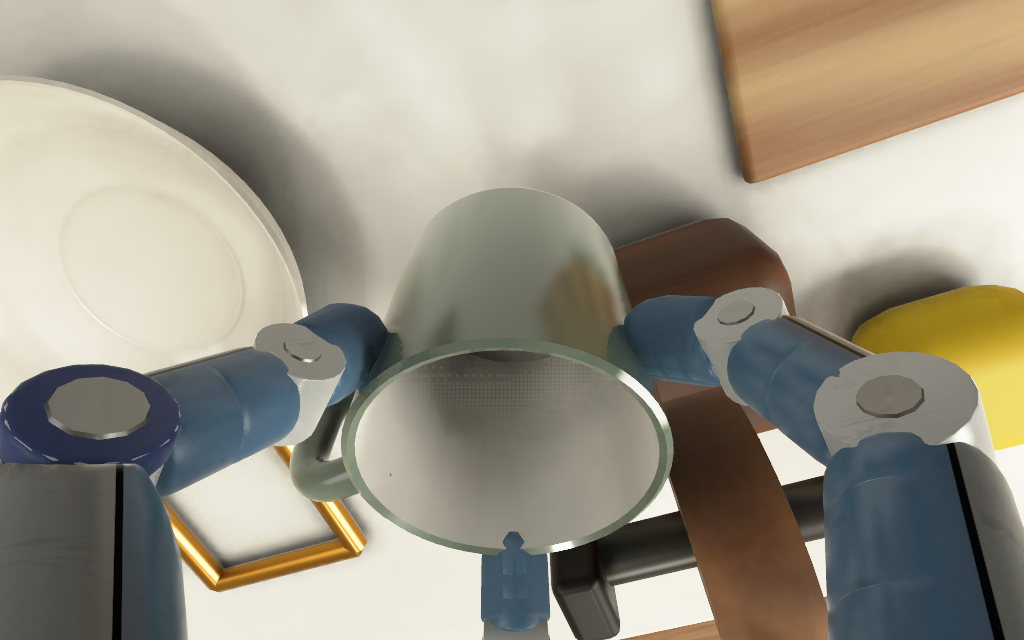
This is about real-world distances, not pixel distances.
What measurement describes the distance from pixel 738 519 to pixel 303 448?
0.397ft

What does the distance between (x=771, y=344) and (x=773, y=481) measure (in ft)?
0.232

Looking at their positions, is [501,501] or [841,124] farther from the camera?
[841,124]

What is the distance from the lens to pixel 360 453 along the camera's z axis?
0.417 feet

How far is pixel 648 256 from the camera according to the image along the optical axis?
0.264 m

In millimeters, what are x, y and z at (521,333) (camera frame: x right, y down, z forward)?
(2, 3, 103)

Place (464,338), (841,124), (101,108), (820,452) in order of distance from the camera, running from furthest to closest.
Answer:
(841,124)
(101,108)
(464,338)
(820,452)

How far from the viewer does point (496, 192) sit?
0.524 ft

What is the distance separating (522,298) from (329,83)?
0.213m

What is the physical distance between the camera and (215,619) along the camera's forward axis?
0.457m

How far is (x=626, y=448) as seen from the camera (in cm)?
14.4

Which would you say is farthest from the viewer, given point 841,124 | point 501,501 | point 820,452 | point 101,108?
point 841,124

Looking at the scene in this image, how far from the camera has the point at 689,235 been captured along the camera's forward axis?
26.8 cm

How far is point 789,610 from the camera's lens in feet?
0.444

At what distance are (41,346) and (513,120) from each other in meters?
0.299

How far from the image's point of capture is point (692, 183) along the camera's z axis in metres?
0.289

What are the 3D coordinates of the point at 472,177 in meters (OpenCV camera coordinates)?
(-0.021, -0.075, 0.289)

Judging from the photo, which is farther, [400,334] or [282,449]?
[282,449]

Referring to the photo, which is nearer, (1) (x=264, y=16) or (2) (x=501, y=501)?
(2) (x=501, y=501)

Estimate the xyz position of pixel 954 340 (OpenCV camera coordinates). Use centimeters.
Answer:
(21.8, 1.0, 27.1)

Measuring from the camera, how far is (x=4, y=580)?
5.0 centimetres

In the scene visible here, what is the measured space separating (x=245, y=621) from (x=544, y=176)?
0.438 m

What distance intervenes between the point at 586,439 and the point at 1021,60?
27.5cm
